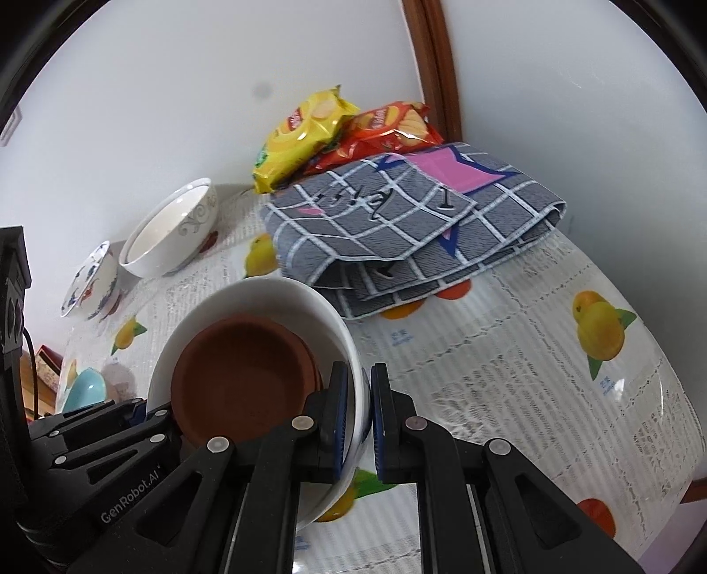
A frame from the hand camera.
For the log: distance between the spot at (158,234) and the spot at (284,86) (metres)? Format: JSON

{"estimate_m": 0.339}

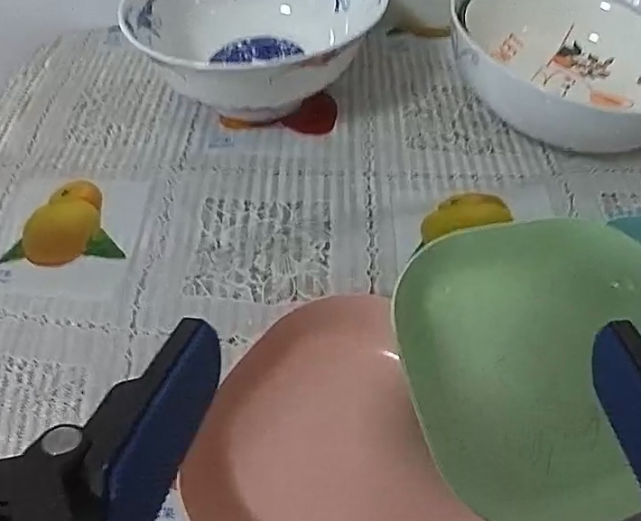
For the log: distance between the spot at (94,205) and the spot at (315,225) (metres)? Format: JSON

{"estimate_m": 0.141}

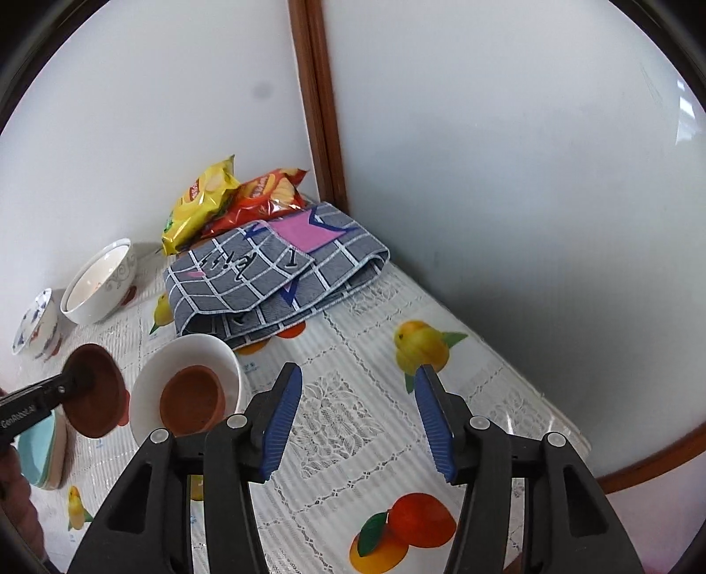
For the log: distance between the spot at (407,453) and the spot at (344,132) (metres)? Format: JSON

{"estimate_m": 0.558}

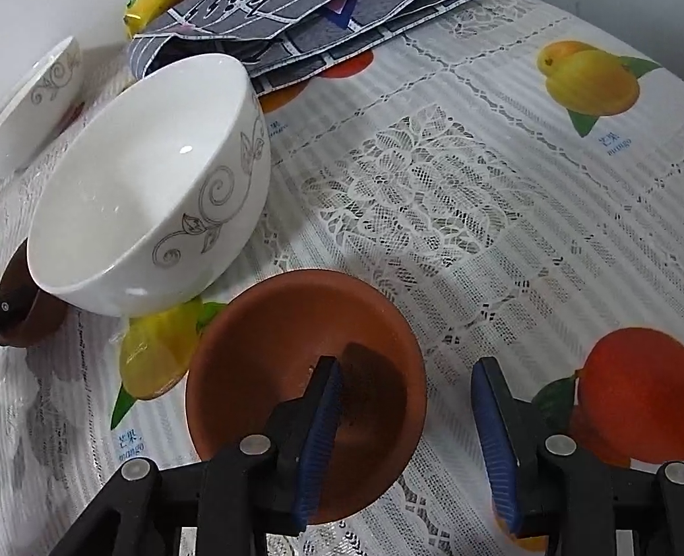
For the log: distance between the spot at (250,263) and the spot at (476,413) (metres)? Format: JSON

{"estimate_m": 0.109}

